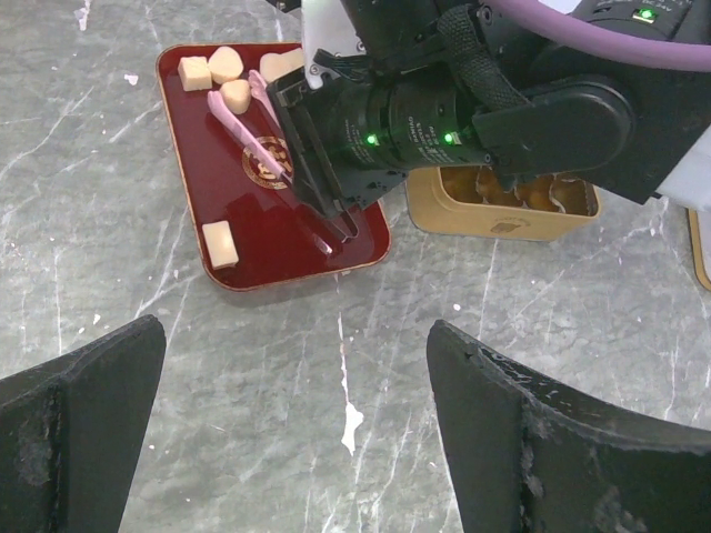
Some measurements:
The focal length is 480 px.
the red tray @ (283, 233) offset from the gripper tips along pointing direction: 21 centimeters.
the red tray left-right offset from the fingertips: 2 centimeters left.
